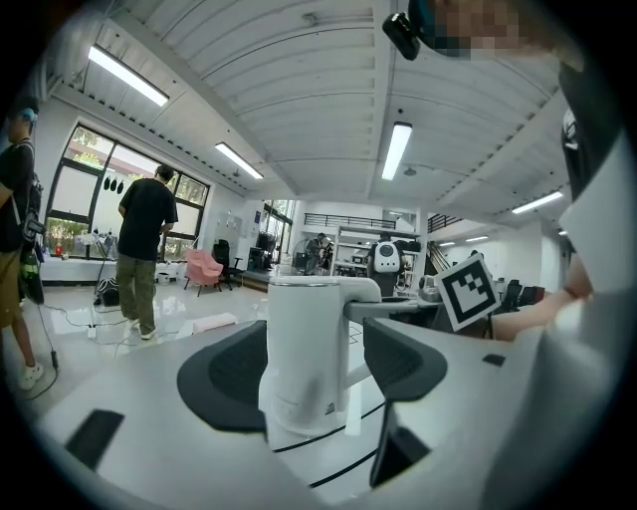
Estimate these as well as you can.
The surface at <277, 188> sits 4.1 metres from the camera.
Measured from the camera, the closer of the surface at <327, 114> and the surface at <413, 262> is the surface at <327, 114>.
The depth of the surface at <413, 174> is 1.9 metres.
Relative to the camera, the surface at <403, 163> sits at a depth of 2.2 metres.
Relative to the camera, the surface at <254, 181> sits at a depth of 3.8 metres.
